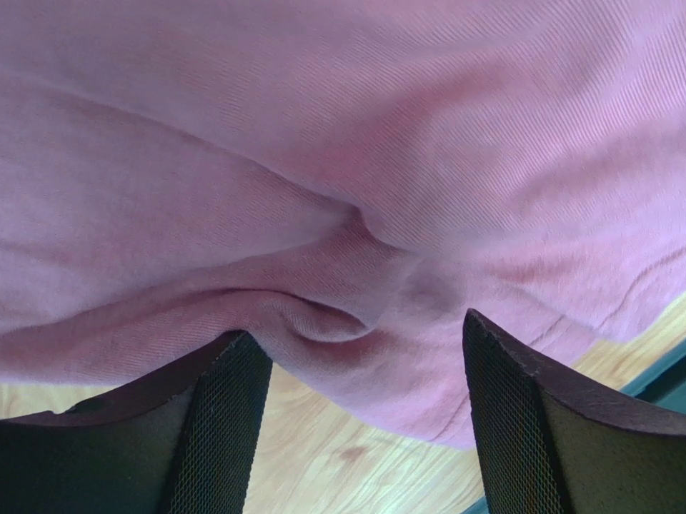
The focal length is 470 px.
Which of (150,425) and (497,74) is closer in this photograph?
(150,425)

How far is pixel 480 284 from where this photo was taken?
0.147 meters

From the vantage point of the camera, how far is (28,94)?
0.098m

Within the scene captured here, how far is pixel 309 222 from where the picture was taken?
0.125 meters

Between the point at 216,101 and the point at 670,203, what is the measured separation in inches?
5.11

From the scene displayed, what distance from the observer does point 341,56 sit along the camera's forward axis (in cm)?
9.7

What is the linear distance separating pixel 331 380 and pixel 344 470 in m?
0.116

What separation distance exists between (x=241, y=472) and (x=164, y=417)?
50 millimetres

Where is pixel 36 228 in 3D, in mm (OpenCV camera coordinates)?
(-75, -7, 118)

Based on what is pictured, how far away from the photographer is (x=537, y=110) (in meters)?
0.109

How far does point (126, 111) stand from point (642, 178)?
0.133 metres

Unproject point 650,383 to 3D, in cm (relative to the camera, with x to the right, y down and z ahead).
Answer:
(15.3, 6.3, 21.9)

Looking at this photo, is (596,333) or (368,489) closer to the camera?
(596,333)

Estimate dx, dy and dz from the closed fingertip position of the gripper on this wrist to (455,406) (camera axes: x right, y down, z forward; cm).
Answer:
(3.9, 4.2, 4.1)

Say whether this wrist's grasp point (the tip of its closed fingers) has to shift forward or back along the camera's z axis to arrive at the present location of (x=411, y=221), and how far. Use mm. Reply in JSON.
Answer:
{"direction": "back", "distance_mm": 29}

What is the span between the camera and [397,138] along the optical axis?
110 mm

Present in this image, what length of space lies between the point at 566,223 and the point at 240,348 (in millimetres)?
96

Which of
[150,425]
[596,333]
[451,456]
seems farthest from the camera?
[451,456]

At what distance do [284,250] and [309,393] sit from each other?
82 mm

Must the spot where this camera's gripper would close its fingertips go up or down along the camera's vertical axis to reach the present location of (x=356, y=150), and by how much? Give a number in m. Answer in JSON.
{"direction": "up", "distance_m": 0.046}

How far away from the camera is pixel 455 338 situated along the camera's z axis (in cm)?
16.2

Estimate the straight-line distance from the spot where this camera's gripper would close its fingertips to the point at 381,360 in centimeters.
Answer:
1.9

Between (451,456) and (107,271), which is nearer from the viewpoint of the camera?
(107,271)

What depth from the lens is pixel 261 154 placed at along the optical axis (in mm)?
111

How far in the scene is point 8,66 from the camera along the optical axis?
94mm

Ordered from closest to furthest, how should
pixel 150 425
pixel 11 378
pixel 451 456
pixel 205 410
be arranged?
pixel 150 425 → pixel 205 410 → pixel 11 378 → pixel 451 456

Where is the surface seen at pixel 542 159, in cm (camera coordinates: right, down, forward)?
(5.2, -2.5, 11.7)
